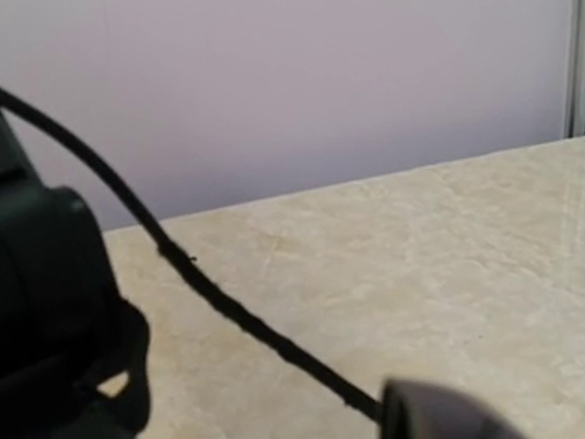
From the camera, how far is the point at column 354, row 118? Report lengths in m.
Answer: 0.885 meters
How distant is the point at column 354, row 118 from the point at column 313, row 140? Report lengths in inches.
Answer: 2.0 inches
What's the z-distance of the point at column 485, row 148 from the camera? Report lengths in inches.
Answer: 37.7 inches
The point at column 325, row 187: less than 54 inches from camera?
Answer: yes
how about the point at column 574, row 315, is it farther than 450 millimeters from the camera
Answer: yes
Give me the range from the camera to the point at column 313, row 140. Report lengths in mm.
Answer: 878 millimeters
